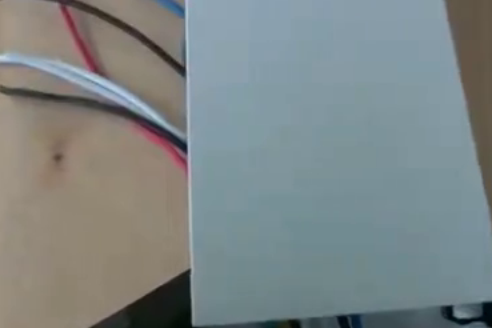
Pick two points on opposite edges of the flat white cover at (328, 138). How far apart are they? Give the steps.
True size ≈ 5.3 cm
Endpoints: (188, 142), (472, 134)
Apparent size = √((472 - 188)² + (142 - 134)²) = 284 px
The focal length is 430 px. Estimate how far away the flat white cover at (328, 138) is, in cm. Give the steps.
Distance from the camera = focal length × true size / apparent size = 430 × 5.3 / 284 = 8.0 cm
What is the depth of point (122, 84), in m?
0.137
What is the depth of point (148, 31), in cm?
14.0
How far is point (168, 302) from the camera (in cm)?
7.7
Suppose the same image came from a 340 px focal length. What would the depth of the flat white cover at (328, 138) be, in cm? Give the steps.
Distance from the camera = focal length × true size / apparent size = 340 × 5.3 / 284 = 6.3 cm
